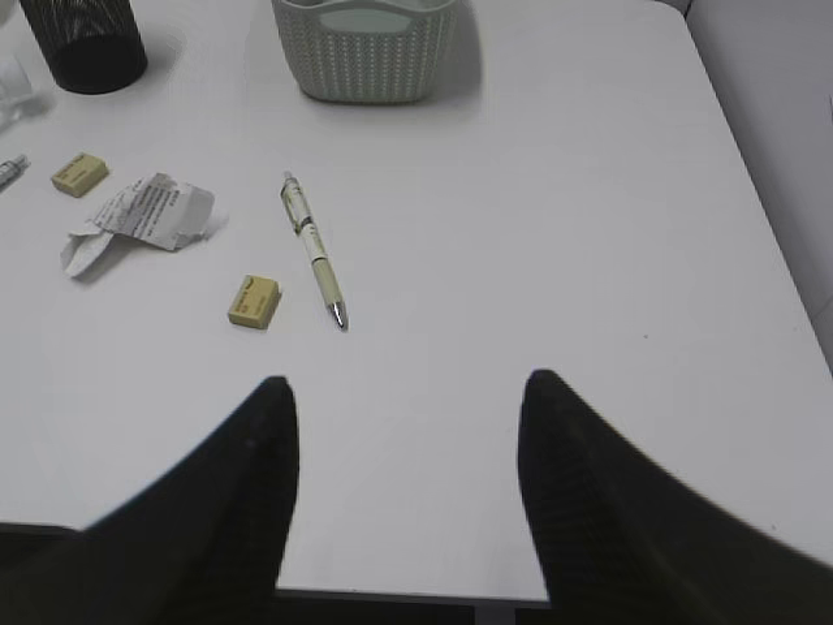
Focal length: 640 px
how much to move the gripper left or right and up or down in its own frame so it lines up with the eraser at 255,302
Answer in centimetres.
Left 9.3 cm, down 10.0 cm.

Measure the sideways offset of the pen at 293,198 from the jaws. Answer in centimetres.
Left 8.0 cm.

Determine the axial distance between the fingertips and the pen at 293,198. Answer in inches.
13.8 in.

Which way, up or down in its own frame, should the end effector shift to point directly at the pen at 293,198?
Down.

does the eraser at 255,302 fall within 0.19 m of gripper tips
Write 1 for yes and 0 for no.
0

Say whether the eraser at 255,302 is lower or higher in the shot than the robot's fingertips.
Higher.

